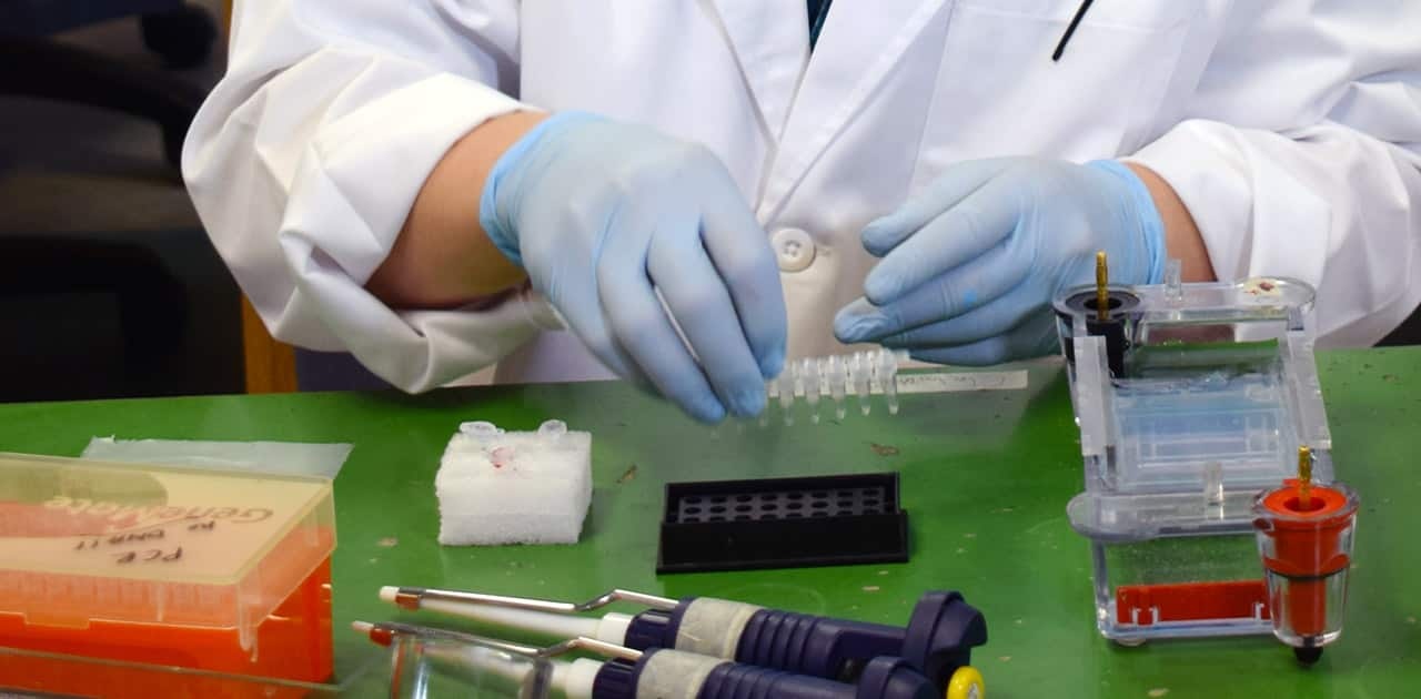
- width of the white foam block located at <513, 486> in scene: 7cm
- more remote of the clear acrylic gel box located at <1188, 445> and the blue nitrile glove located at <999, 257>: the blue nitrile glove
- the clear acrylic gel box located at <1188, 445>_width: 10cm
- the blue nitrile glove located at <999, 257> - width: 9cm
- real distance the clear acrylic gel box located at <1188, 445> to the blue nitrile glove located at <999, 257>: 20cm
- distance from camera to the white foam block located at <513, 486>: 107cm
